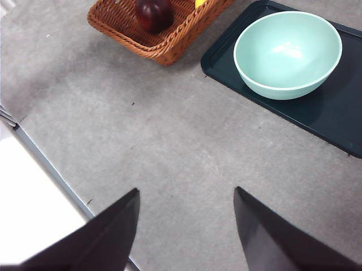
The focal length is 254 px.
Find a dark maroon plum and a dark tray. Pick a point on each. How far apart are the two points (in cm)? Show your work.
Dark maroon plum: pixel (153, 14), depth ≈ 40.4 cm
Dark tray: pixel (339, 112), depth ≈ 31.1 cm
Offset across the image ≈ 28.8 cm
Depth offset = 40.4 − 31.1 = 9.3 cm
Total distance = √(offset across the image² + depth offset²) = √(28.8² + 9.3²) = 30.3 cm
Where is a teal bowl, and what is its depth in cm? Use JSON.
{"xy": [287, 53], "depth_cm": 36.0}
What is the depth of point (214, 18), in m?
0.426
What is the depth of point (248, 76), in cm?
33.8
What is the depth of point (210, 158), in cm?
33.1
